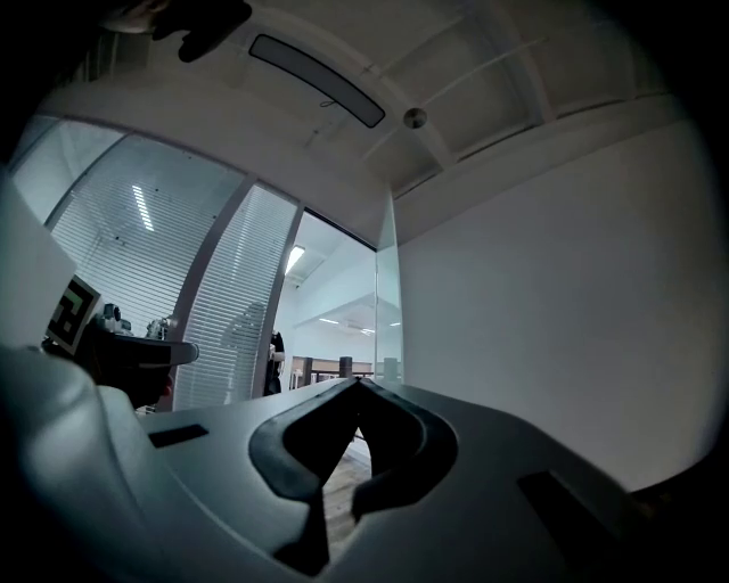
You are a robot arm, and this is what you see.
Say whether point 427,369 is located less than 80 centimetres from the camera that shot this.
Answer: no
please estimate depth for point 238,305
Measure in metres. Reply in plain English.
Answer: Point 238,305 has a depth from the camera of 0.793 metres.
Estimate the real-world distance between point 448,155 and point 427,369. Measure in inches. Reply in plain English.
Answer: The 3D distance between point 448,155 and point 427,369 comes to 98.0 inches.
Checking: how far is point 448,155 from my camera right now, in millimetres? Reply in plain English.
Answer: The camera is separated from point 448,155 by 1708 millimetres.
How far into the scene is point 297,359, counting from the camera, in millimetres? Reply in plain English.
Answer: In this image, the depth of point 297,359 is roughly 4196 millimetres.
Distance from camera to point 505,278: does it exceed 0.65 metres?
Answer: yes
